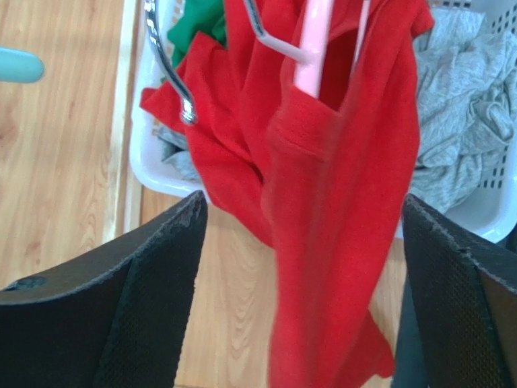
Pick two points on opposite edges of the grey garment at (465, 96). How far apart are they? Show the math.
Physical size ≈ 16.6 cm
Edge pixels: (463, 199), (468, 11)
Size in the image = sqrt((468 - 463)^2 + (199 - 11)^2) = 188 px
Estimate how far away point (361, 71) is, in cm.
25.2
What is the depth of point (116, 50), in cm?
55.4
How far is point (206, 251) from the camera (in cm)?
49.8
